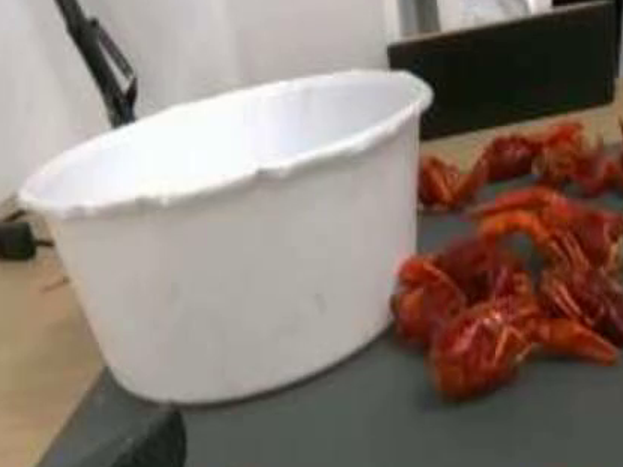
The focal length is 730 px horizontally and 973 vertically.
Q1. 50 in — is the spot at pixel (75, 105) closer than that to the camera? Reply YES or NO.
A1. YES

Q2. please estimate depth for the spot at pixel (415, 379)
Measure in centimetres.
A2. 35.3 cm

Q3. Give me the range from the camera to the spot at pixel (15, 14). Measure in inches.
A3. 35.9 in

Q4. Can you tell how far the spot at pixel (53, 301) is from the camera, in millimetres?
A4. 599 mm

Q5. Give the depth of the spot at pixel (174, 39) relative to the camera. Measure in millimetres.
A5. 897 mm

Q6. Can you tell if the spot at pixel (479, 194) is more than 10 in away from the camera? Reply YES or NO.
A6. YES

